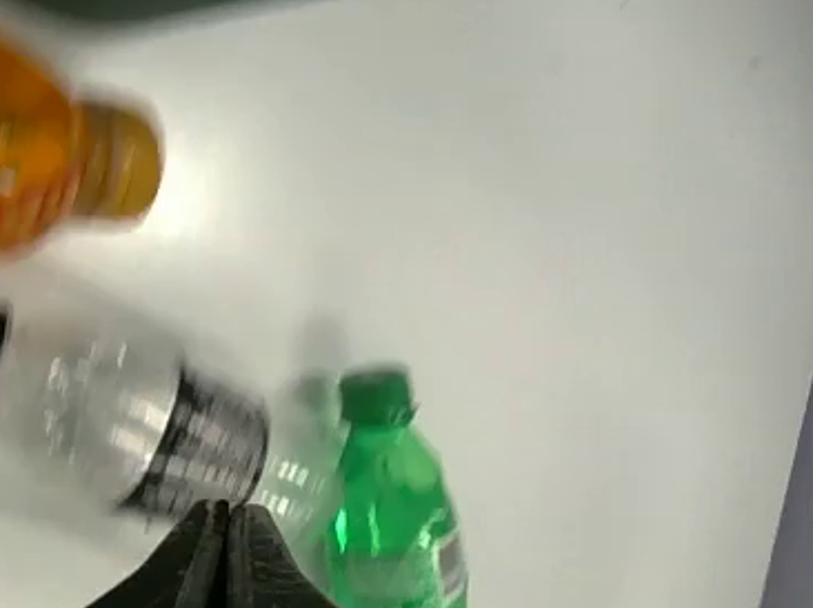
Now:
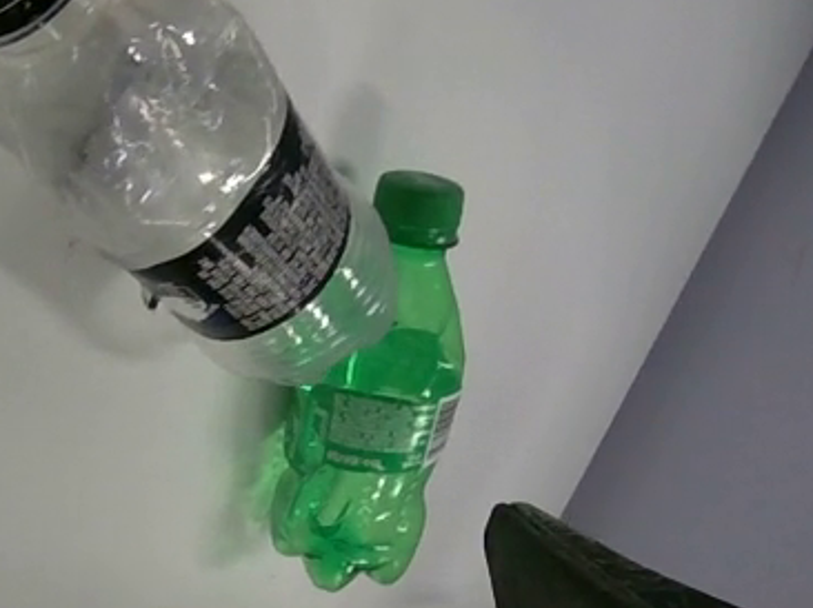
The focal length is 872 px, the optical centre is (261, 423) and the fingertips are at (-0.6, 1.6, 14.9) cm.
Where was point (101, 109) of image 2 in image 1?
[40, 419]
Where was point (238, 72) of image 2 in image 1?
[129, 367]
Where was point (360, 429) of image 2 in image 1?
[375, 586]
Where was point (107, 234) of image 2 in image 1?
[94, 489]
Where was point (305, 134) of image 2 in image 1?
[205, 384]
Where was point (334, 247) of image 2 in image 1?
[257, 455]
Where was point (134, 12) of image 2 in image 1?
[40, 357]
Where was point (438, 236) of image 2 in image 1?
[397, 412]
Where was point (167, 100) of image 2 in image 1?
[79, 401]
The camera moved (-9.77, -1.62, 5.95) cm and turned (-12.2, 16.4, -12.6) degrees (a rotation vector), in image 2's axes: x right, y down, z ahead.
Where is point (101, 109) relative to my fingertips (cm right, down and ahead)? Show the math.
In image 1: (40, 419)
Lens distortion: small
Corrected for the turn = (40, 419) rotated by (12.2, -16.4, 12.6) degrees = (-237, 130)
Shift in x = -237 - 101 = -338 px
Pixels from centre = -237 - 261 = -498 px
Depth = (focal length * move right - pixels from centre * move ahead) / shift = (872 * (-9.77) - (-498) * 5.95) / (-338) = (-8519.44 - (-2963.1)) / (-338) = -5556.34 / (-338) = 16.4 cm
Right of the camera = (x - centre x) * depth / focal length = (101 - 261) * 16.4 / 872 = -3.0 cm
Down from the camera = (y - centre y) * depth / focal length = (109 - 423) * 16.4 / 872 = -5.9 cm
From the fingertips = (right, down, depth) - fingertips = (-3.0, -5.9, 16.4) - (-0.6, 1.6, 14.9) = (-2.4, -7.5, 1.5) cm
Is that point where the fingertips would close? no
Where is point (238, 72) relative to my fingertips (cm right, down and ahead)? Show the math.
In image 1: (129, 367)
Lens distortion: small
Corrected for the turn = (129, 367) rotated by (12.2, -16.4, 12.6) degrees = (-116, 99)
Shift in x = -116 - 238 = -354 px
Pixels from centre = -116 - 261 = -377 px
Depth = (focal length * move right - pixels from centre * move ahead) / shift = (872 * (-9.77) - (-377) * 5.95) / (-354) = (-8519.44 - (-2243.15)) / (-354) = -6276.29 / (-354) = 17.7 cm
Right of the camera = (x - centre x) * depth / focal length = (238 - 261) * 17.7 / 872 = -0.5 cm
Down from the camera = (y - centre y) * depth / focal length = (72 - 423) * 17.7 / 872 = -7.1 cm
From the fingertips = (right, down, depth) - fingertips = (-0.5, -7.1, 17.7) - (-0.6, 1.6, 14.9) = (0.1, -8.7, 2.8) cm
Is that point where the fingertips would close? no
